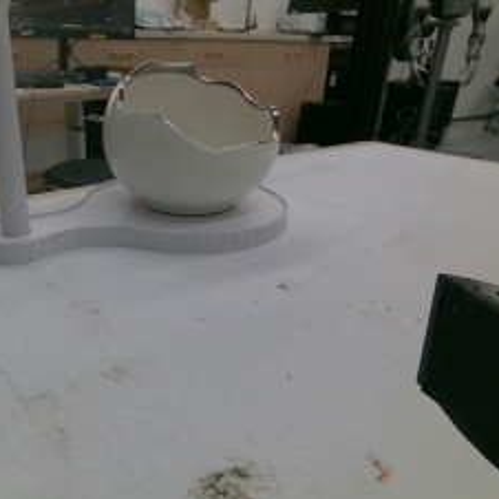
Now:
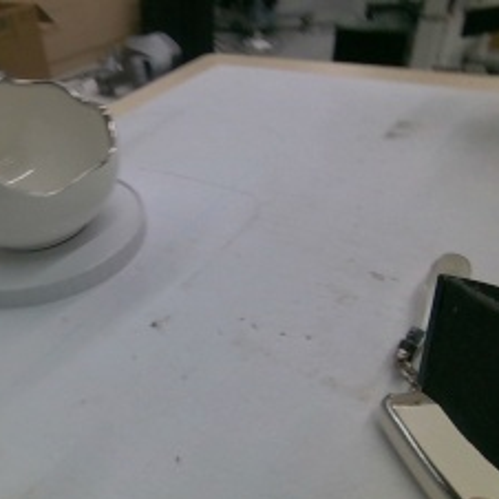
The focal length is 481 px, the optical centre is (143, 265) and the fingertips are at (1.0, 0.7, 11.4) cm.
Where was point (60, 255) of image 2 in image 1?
[201, 221]
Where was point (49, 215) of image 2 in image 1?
[204, 175]
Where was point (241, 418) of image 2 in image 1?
[363, 365]
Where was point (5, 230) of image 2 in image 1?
[162, 182]
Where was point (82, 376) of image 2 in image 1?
[204, 303]
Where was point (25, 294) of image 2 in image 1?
[164, 238]
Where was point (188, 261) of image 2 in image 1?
[324, 254]
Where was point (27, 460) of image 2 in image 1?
[138, 342]
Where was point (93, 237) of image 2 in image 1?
[234, 217]
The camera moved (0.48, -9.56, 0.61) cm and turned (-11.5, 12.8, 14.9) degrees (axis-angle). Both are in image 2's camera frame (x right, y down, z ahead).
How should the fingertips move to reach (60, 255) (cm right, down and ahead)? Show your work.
In image 1: (201, 221)
Lens distortion: small
Corrected for the turn = (201, 221) rotated by (11.5, -12.8, -14.9) degrees = (67, 121)
Disparity in y = 121 − 255 = -134 px
Pixels from centre = 121 − 265 = -144 px
Depth = (focal length × move down − pixels from centre × move ahead) / disparity = (481 × (-9.56) − (-144) × 0.61) / (-134) = (-4598.36 − (-87.84)) / (-134) = -4510.52 / (-134) = 33.7 cm
Right of the camera = (x − centre x) × depth / focal length = (60 − 143) × 33.7 / 481 = -5.8 cm
Down from the camera = (y − centre y) × depth / focal length = (255 − 265) × 33.7 / 481 = -0.7 cm
From the fingertips = (right, down, depth) − fingertips = (-5.8, -0.7, 33.7) − (1.0, 0.7, 11.4) = (-6.8, -1.4, 22.3) cm
Would the fingertips close on that exact spot? no
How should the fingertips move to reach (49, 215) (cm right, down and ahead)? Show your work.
In image 1: (204, 175)
Lens distortion: small
Corrected for the turn = (204, 175) rotated by (11.5, -12.8, -14.9) degrees = (57, 71)
Disparity in y = 71 − 215 = -144 px
Pixels from centre = 71 − 265 = -194 px
Depth = (focal length × move down − pixels from centre × move ahead) / disparity = (481 × (-9.56) − (-194) × 0.61) / (-144) = (-4598.36 − (-118.34)) / (-144) = -4480.02 / (-144) = 31.1 cm
Right of the camera = (x − centre x) × depth / focal length = (49 − 143) × 31.1 / 481 = -6.1 cm
Down from the camera = (y − centre y) × depth / focal length = (215 − 265) × 31.1 / 481 = -3.2 cm
From the fingertips = (right, down, depth) − fingertips = (-6.1, -3.2, 31.1) − (1.0, 0.7, 11.4) = (-7.1, -3.9, 19.7) cm
Would the fingertips close on that exact spot? no
